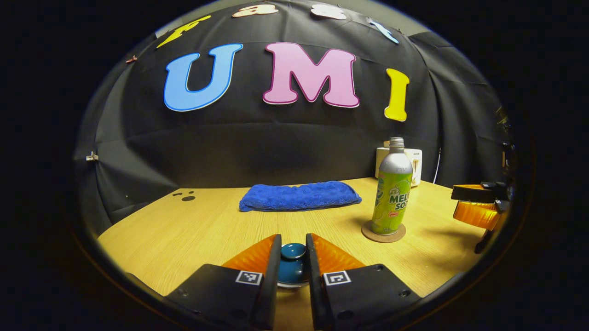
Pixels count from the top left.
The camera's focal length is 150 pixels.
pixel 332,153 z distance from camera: 59.0 centimetres
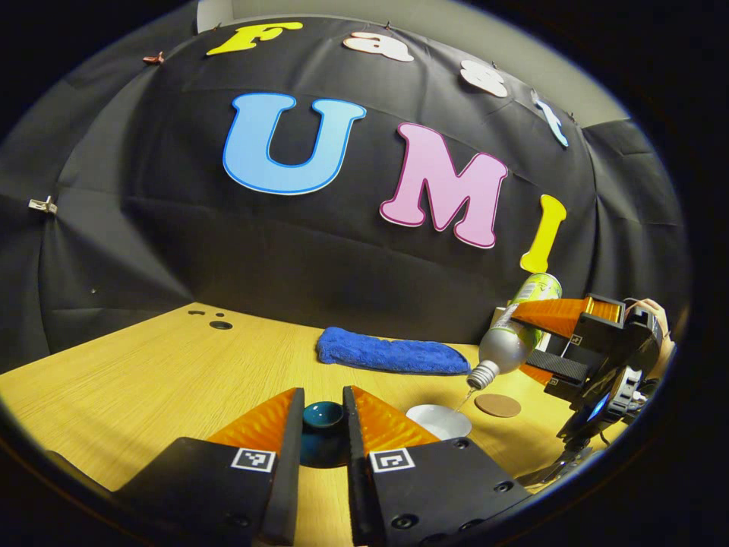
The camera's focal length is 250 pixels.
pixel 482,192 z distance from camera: 63.8 centimetres
